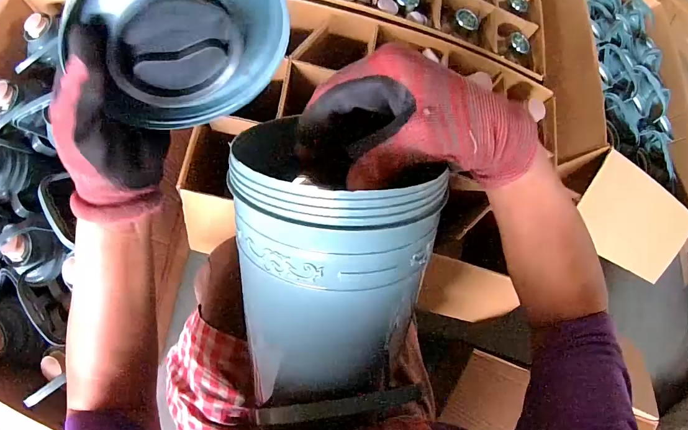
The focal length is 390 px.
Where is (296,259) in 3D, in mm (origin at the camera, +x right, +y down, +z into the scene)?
(-24, 23, 192)

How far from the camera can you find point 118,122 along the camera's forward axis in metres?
0.19

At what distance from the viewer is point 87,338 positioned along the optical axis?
0.719 ft

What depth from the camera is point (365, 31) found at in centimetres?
59.3

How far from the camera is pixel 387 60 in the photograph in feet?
0.66

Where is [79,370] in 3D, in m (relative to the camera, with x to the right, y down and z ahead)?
(-0.192, 0.115, 0.219)

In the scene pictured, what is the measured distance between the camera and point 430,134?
0.19m

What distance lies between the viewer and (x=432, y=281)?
59.6cm

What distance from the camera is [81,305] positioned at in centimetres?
22.2

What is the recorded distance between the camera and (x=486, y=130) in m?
0.20

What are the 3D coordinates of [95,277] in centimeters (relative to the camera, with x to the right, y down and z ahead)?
(-16.6, 4.1, 21.7)

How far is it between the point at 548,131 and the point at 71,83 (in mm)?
701

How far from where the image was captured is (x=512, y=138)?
0.691ft
